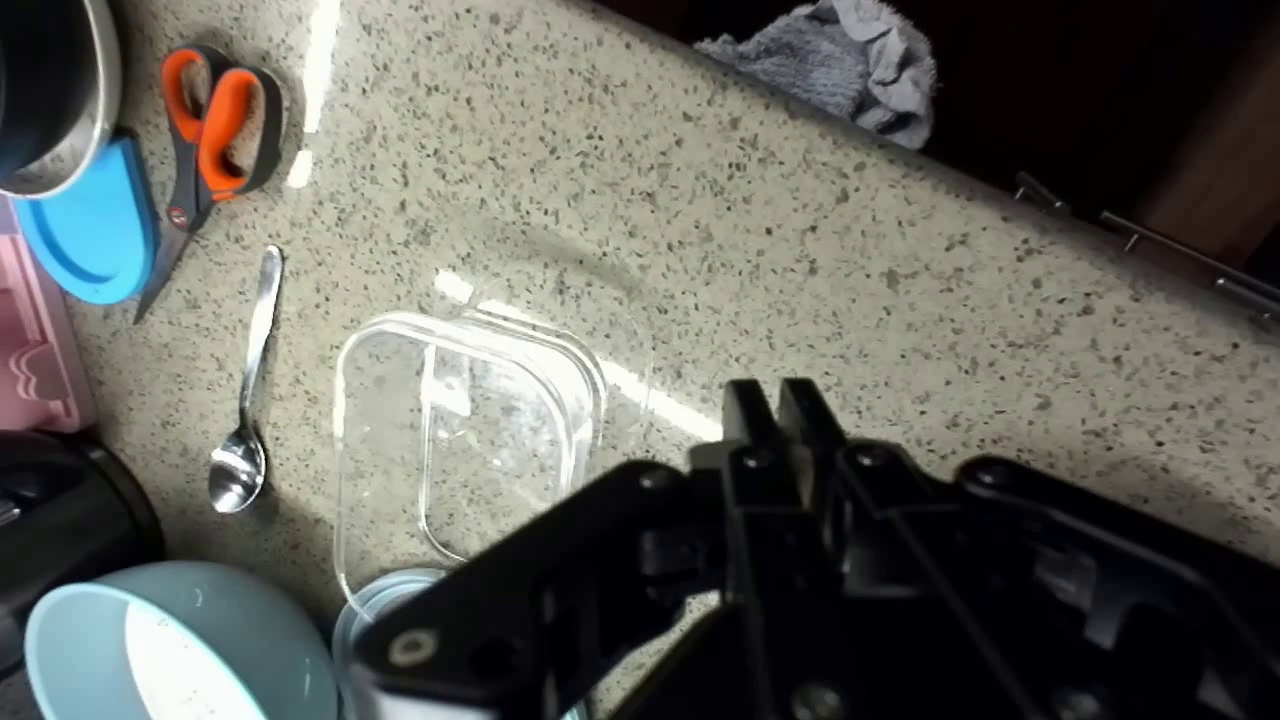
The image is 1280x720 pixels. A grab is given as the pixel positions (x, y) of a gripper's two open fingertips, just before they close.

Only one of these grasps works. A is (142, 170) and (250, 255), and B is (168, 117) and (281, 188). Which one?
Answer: B

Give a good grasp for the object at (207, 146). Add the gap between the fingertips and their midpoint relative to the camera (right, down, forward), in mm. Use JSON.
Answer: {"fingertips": [[187, 38], [251, 205]], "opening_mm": 88, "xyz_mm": [-227, -127, 393]}

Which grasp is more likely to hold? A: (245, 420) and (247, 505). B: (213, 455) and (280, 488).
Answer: B

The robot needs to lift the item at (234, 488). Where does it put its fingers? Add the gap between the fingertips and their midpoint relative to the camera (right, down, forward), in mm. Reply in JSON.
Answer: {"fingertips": [[201, 451], [292, 480]], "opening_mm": 73, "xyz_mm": [-257, 68, 475]}

